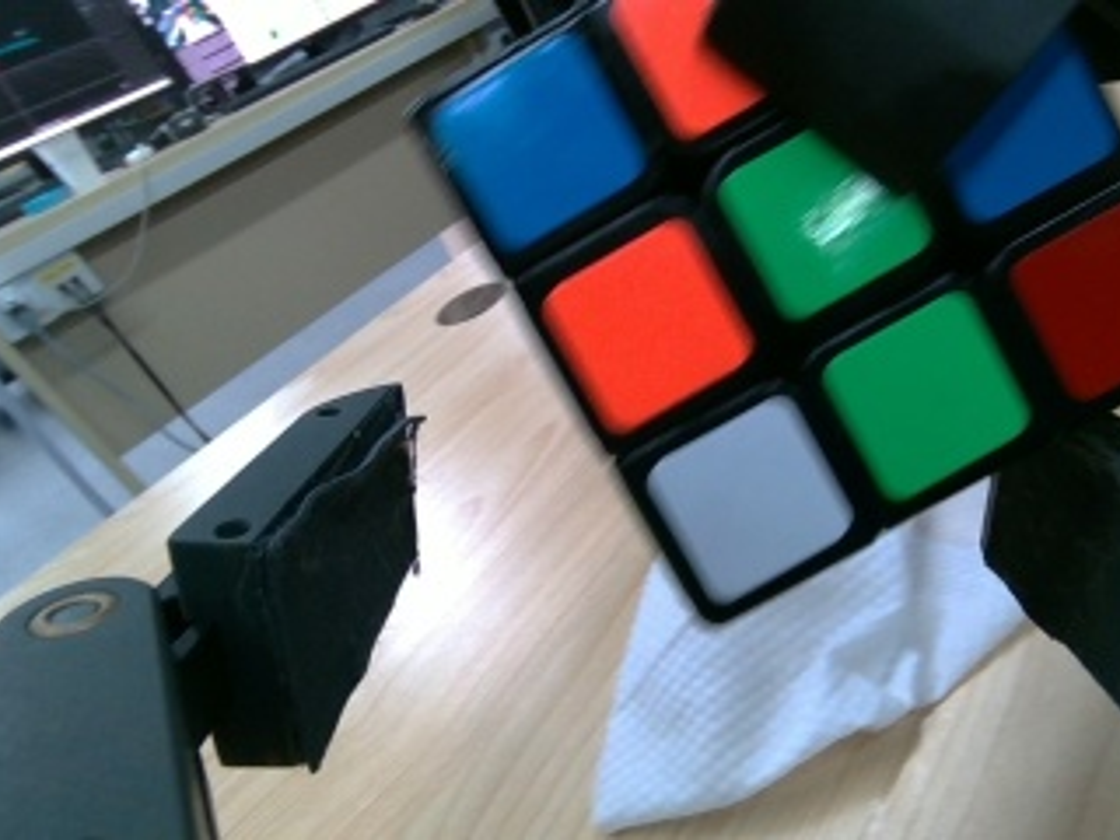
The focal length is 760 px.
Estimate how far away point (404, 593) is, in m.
0.289
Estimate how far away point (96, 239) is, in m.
1.321
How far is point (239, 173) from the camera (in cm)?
146.8
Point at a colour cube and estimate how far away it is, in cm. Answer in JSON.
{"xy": [827, 341], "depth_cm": 6.0}
